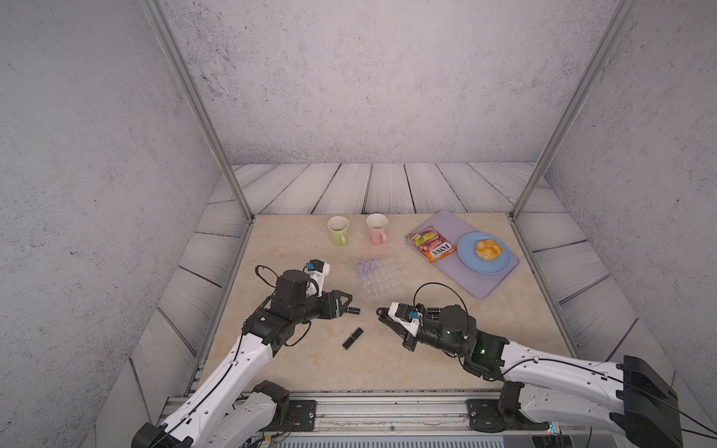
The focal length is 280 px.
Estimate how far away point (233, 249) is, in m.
1.170
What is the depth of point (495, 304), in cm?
96.6
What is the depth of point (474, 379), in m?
0.809
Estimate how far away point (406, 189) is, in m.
1.166
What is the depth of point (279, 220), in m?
1.243
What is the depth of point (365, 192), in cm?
118.3
